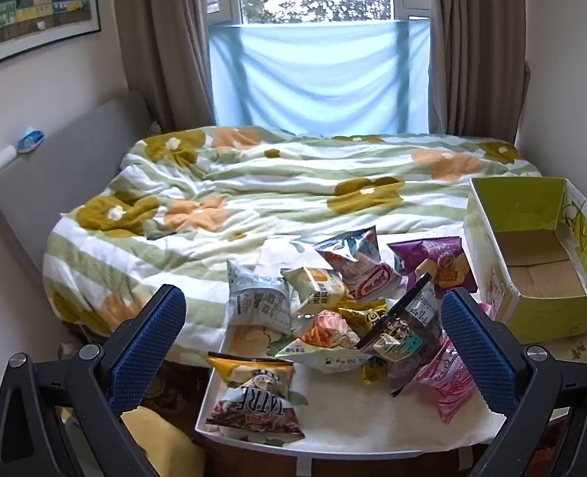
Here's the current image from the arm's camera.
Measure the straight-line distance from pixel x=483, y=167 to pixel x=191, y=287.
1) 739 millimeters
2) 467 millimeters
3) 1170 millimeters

3

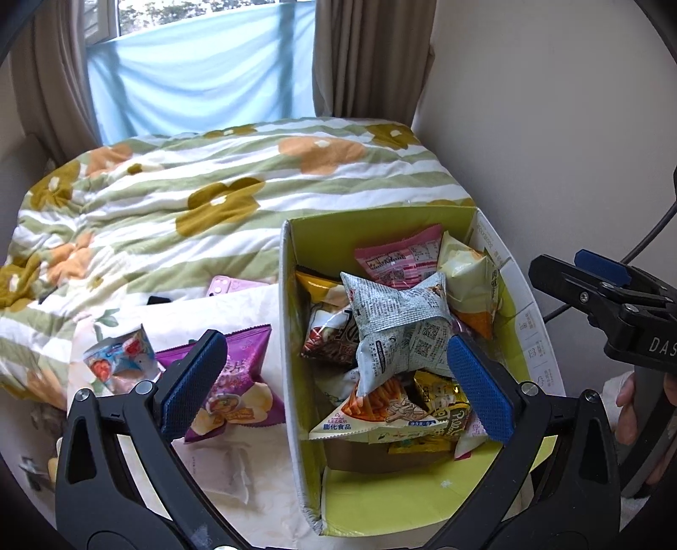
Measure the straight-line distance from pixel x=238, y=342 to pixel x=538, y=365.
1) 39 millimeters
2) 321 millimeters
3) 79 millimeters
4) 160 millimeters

2

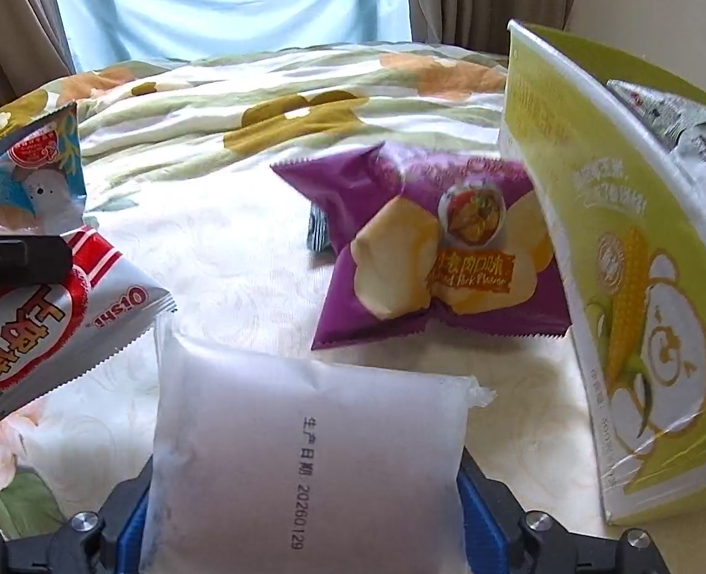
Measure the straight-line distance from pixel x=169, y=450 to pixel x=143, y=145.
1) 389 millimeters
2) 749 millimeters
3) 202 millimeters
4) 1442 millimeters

2

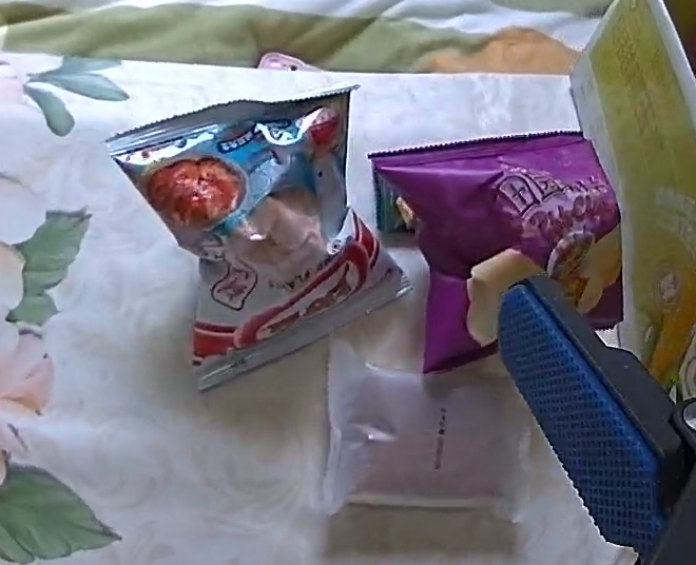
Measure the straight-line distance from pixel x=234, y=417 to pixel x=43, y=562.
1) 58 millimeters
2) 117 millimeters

2

